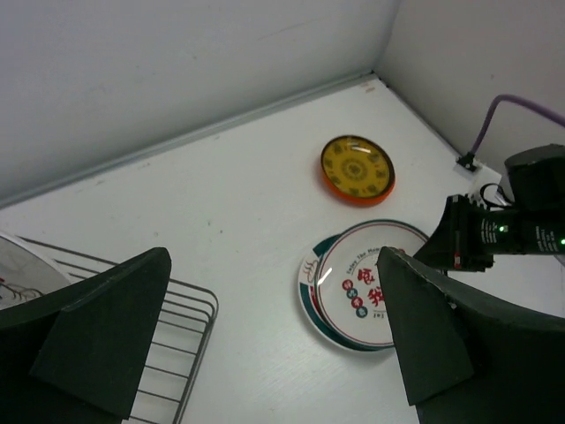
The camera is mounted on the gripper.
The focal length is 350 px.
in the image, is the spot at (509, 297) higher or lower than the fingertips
Lower

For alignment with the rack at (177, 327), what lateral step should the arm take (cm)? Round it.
15 centimeters to the left

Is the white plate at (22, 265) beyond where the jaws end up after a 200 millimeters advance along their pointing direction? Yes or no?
No

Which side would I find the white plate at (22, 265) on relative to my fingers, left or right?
Left

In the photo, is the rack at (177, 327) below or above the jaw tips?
Below

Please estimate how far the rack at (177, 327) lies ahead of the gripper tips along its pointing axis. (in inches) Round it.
About 4 inches

